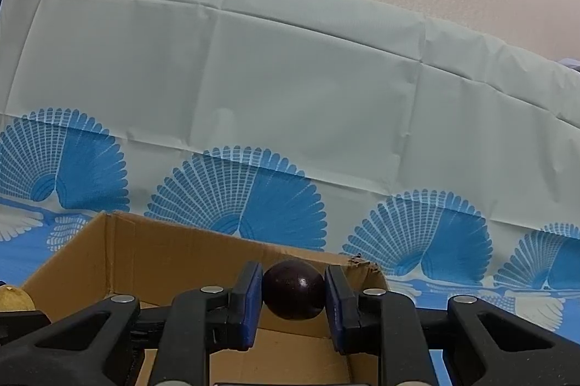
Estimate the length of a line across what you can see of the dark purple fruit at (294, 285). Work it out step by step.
True size ≈ 2.1 cm
Opposite edges: (294, 258), (294, 320)
Size in the image = 320 - 258 = 62 px
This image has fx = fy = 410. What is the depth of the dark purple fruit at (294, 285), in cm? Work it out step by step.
Depth = focal length * true size / size in the image = 410 * 2.1 / 62 = 13.9 cm
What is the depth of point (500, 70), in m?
0.63
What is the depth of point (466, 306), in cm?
8.8
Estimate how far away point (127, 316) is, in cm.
8.3
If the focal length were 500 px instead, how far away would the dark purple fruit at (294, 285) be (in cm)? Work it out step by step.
Depth = focal length * true size / size in the image = 500 * 2.1 / 62 = 16.9 cm
